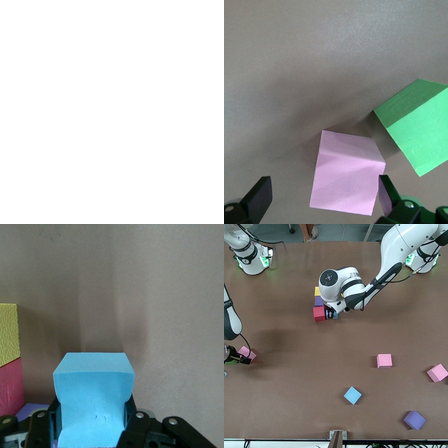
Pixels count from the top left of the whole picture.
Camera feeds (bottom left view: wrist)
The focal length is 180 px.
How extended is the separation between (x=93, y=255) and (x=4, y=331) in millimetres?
115

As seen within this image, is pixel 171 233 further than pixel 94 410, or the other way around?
pixel 171 233

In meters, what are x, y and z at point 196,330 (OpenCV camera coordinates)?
(0.083, -0.005, 0.181)

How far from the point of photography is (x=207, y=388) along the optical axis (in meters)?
0.189

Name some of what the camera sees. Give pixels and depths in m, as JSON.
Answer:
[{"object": "light blue block", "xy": [93, 397], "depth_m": 0.129}]

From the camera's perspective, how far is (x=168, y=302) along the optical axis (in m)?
0.178

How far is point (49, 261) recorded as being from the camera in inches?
7.14

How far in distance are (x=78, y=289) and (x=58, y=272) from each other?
2.6 cm

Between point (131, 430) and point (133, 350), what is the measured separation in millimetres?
102

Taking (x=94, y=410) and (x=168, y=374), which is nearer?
(x=94, y=410)

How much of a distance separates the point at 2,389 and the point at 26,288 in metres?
0.105

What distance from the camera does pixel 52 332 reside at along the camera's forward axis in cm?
19.3

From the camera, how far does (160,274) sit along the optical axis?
0.574ft

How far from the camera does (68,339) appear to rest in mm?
193

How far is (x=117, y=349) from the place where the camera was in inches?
7.49

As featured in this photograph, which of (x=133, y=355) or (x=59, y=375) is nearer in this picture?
(x=59, y=375)

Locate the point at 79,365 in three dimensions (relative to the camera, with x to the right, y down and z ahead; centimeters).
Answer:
(-2.5, 2.3, 13.7)

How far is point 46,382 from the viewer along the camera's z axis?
203 millimetres
